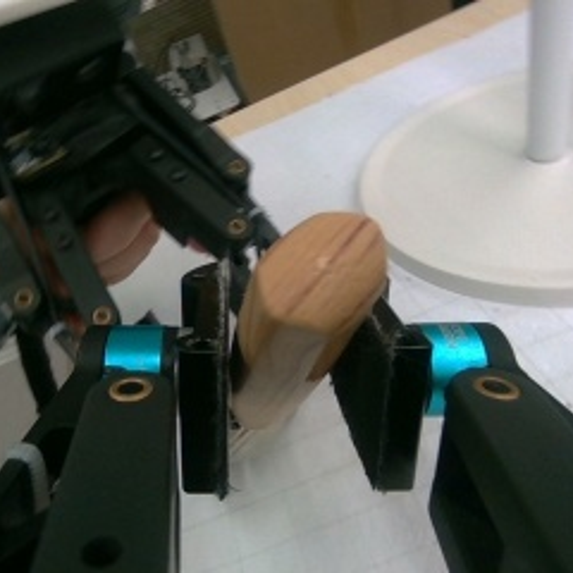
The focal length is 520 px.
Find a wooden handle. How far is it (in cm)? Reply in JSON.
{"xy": [316, 285], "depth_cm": 7.8}
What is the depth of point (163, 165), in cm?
16.8
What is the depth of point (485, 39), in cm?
43.6
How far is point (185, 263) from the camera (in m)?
0.363
